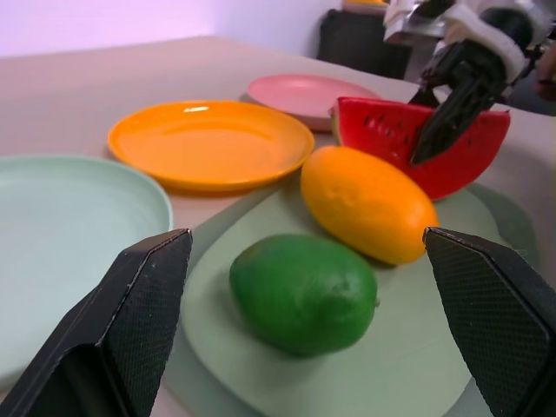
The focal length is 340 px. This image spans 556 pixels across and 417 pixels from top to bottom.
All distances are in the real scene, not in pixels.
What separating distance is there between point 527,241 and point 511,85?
121mm

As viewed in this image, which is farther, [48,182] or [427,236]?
[48,182]

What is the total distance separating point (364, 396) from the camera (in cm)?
14.9

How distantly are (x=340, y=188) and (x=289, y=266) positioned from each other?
83 millimetres

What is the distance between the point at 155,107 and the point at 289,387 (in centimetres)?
33.2

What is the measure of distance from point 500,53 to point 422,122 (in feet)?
0.229

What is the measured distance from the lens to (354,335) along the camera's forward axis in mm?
147

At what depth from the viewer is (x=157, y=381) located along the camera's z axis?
74mm

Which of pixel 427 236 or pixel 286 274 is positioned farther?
pixel 286 274

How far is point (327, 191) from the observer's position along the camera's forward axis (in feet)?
0.727

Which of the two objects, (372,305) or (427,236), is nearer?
(427,236)

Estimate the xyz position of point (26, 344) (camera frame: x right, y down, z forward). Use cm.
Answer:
(-11.7, 6.3, 15.8)

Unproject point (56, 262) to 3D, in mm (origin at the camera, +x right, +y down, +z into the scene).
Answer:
(-133, 31, 203)

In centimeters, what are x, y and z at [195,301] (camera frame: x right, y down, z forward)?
(-4.4, 4.9, 18.4)

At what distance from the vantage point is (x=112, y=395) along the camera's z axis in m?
0.060

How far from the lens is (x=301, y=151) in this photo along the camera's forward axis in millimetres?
337

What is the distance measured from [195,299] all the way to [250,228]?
0.070 meters

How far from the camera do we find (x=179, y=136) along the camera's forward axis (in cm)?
35.9

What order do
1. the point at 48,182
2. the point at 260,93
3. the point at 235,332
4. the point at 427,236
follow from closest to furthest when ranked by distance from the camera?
the point at 427,236 → the point at 235,332 → the point at 48,182 → the point at 260,93

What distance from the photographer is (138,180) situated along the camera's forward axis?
0.255 meters

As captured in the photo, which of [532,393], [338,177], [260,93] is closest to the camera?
[532,393]

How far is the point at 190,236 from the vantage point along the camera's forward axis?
0.101 meters

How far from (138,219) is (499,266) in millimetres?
217
